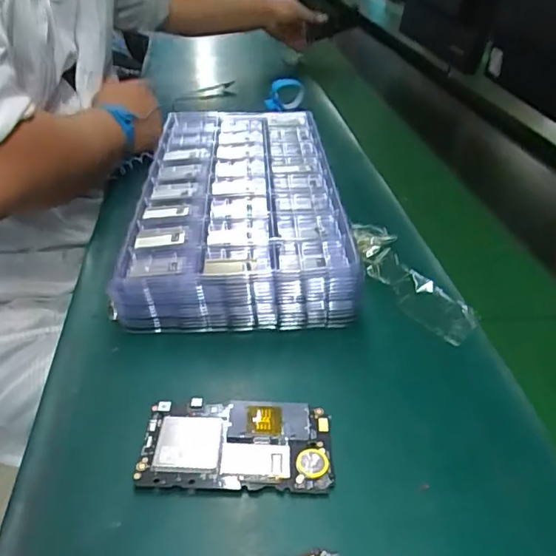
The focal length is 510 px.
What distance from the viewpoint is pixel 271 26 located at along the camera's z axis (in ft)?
3.54

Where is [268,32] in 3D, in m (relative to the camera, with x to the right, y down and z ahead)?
(-0.021, -0.525, 1.097)

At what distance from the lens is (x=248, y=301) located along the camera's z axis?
0.43m

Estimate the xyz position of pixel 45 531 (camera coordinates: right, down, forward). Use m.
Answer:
(-0.135, 0.147, 0.297)

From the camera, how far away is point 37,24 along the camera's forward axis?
512mm

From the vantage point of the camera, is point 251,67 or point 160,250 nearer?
point 160,250

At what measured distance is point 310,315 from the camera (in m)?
0.44

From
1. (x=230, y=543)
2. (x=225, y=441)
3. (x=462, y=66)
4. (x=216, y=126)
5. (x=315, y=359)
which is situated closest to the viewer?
(x=230, y=543)

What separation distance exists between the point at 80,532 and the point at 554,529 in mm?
281

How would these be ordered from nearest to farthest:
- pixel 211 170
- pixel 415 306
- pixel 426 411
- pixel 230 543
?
1. pixel 230 543
2. pixel 426 411
3. pixel 415 306
4. pixel 211 170

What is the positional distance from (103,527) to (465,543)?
21.3cm

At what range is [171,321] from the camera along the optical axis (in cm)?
43.4

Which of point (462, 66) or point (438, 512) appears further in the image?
point (462, 66)

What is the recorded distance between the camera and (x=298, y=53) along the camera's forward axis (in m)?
1.21

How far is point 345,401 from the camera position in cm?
38.4

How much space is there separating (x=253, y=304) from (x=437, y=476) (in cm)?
18.9

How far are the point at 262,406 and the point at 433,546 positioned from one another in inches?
5.51

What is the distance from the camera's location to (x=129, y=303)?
0.42 m

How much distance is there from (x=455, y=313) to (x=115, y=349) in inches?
11.78

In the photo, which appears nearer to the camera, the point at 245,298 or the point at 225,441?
the point at 225,441

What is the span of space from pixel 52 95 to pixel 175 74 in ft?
1.80

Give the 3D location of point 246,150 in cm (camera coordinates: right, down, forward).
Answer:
(-4.0, -16.1, 65.0)

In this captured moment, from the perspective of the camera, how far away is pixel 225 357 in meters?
0.44
